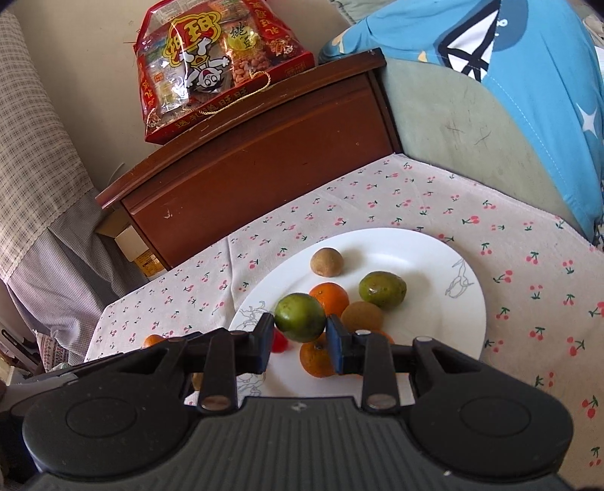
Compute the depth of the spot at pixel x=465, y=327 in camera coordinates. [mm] About 149 mm
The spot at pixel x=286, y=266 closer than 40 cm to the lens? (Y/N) Y
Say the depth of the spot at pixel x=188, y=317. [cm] About 30.6 cm
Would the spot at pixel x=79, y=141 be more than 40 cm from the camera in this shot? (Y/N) Y
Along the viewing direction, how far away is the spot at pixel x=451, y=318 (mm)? About 162 mm
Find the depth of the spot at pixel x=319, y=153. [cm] About 40.0 cm
